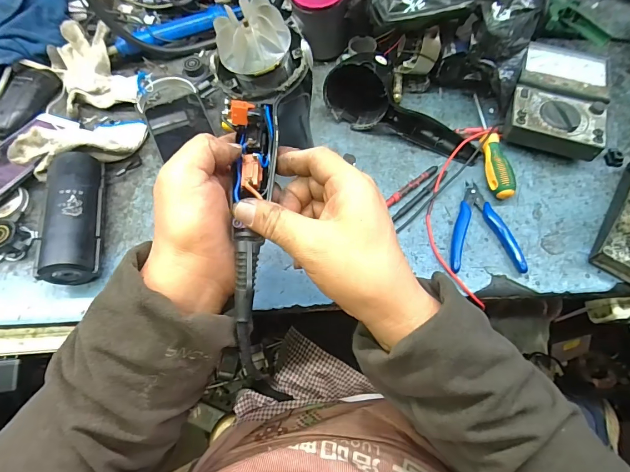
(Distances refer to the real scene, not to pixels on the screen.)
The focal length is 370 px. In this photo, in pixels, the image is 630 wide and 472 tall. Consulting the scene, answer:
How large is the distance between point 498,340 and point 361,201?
140 millimetres

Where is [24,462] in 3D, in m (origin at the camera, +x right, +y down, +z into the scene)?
(-0.190, 0.148, 0.243)

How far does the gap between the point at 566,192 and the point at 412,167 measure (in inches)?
7.44

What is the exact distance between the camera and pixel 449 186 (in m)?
0.459

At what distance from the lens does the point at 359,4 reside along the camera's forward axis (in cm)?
48.8

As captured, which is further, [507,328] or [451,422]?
[507,328]

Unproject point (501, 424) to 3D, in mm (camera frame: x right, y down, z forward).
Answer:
(127, 128, 251)

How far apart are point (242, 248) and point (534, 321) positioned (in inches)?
35.28

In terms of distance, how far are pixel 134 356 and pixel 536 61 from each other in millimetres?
588

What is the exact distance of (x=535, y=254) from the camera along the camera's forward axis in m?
0.420

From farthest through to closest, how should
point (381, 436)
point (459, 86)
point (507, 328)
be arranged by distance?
point (507, 328) > point (459, 86) > point (381, 436)

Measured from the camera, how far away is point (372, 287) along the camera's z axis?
0.235 metres

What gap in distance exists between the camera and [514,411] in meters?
0.250

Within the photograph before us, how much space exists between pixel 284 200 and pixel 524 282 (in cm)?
28.8

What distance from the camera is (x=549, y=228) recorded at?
43.2cm

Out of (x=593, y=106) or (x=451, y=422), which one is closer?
(x=451, y=422)

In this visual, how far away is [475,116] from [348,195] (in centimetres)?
35.6

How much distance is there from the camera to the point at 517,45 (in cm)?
45.6

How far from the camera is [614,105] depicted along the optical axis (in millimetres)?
517

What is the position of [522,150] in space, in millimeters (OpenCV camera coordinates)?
(272, -112, 482)

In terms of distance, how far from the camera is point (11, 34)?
517 mm

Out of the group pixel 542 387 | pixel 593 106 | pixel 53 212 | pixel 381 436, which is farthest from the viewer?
pixel 593 106

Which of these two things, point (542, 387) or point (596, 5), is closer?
point (542, 387)
